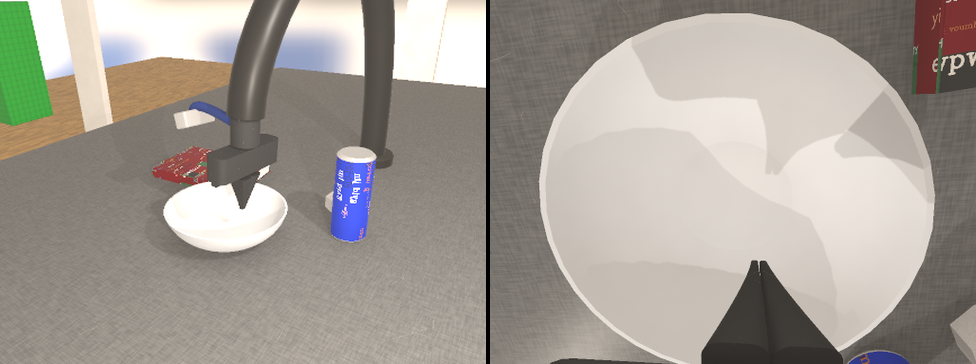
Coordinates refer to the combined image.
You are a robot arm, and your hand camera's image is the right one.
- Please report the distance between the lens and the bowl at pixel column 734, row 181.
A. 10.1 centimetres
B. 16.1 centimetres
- B
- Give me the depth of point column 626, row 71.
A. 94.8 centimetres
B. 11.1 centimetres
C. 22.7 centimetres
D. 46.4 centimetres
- B
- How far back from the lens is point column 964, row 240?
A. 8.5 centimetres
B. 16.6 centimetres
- B
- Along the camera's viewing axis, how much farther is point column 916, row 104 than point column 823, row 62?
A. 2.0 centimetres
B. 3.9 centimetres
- B
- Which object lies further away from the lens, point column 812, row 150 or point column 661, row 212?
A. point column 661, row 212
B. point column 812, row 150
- A
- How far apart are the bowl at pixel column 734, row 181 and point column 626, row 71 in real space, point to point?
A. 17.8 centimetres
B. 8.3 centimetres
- B
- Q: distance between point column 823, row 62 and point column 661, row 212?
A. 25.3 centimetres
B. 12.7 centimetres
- B
